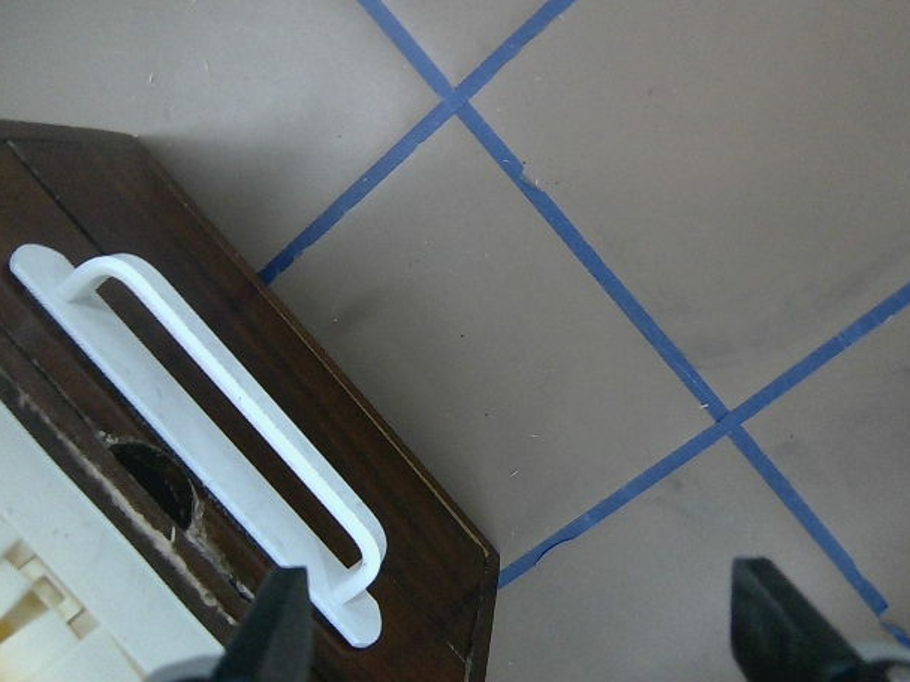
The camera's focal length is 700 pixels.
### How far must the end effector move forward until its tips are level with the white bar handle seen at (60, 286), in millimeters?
107mm

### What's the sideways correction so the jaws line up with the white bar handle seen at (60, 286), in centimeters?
16.5cm to the left

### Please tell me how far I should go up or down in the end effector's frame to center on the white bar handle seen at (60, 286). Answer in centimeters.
6.2cm up

